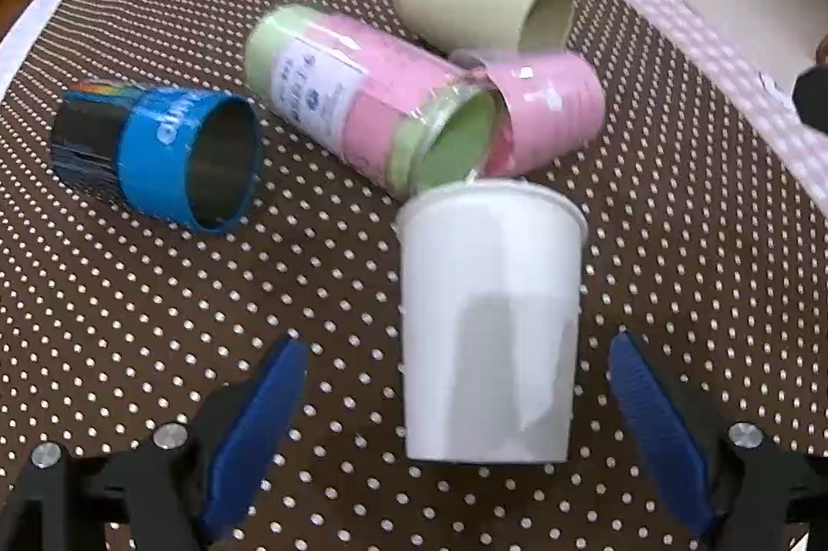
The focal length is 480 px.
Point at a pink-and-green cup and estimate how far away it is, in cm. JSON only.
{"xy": [366, 100], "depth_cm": 19.4}
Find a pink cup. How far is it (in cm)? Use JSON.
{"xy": [543, 108], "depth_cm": 21.1}
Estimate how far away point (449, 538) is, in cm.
14.2
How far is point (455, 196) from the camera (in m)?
0.151
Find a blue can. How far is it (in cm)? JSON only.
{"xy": [165, 154], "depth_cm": 16.9}
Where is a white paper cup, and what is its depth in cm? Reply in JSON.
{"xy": [489, 324], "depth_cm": 13.8}
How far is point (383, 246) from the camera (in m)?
0.220
